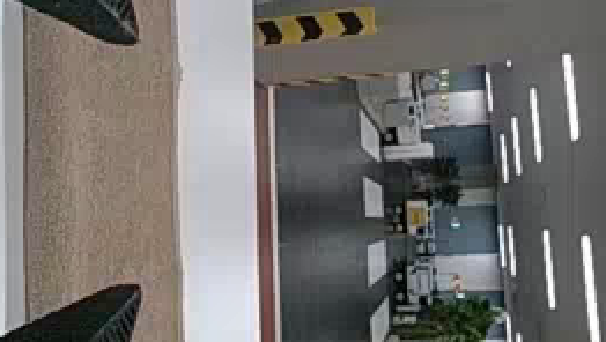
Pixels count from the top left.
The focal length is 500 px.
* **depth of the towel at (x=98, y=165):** 35.2 cm
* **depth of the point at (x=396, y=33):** 229.4 cm
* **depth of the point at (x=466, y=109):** 839.5 cm
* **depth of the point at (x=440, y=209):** 852.0 cm
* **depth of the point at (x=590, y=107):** 530.7 cm
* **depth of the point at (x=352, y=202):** 591.9 cm
